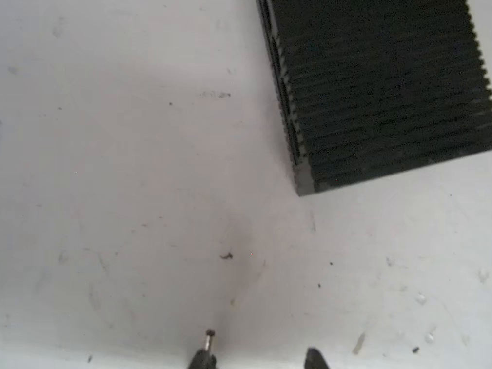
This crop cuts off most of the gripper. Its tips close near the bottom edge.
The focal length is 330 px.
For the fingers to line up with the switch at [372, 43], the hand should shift 40 millimetres to the right.
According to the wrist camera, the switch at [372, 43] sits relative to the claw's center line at 76 millimetres up.
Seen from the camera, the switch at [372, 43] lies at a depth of 107 millimetres.
